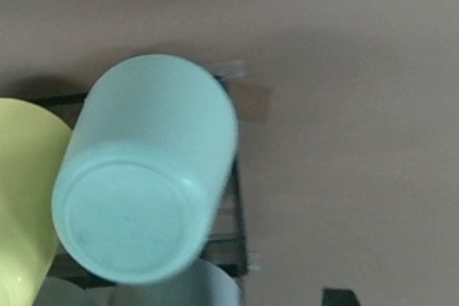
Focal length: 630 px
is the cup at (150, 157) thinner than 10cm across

Yep

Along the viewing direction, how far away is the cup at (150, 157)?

21.6cm

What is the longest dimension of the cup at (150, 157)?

9.4cm

